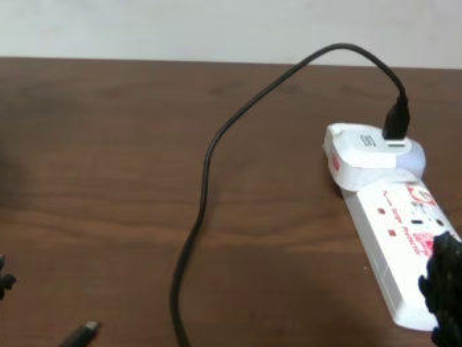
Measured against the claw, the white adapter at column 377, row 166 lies right.
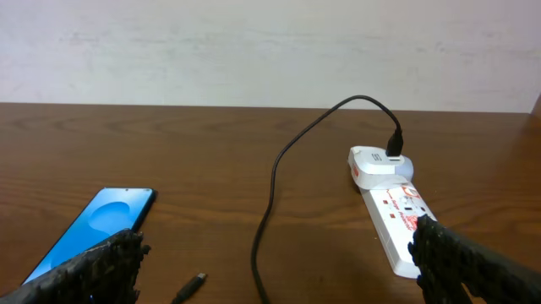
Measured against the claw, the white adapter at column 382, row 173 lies right.
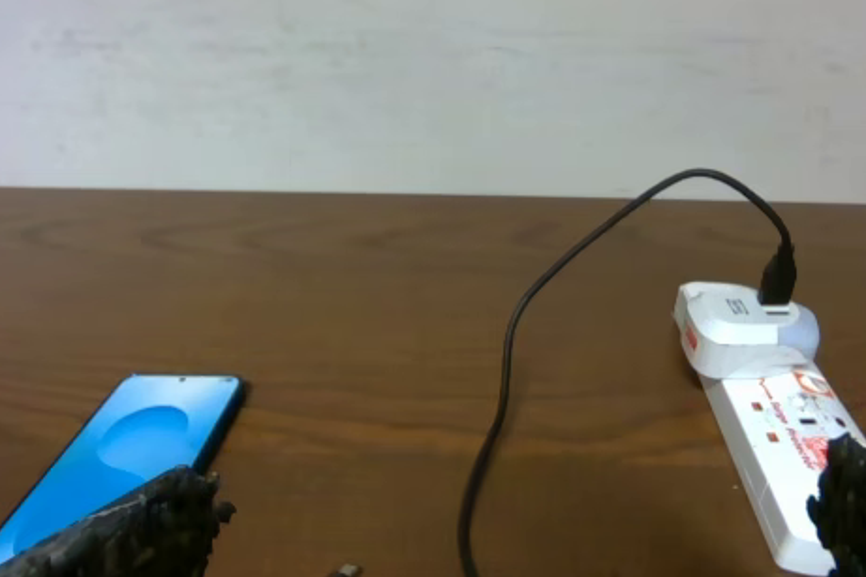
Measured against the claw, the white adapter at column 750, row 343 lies right.
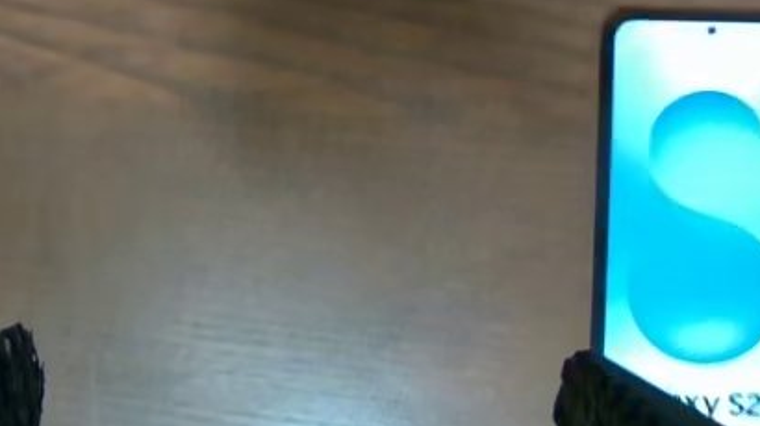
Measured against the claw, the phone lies right.
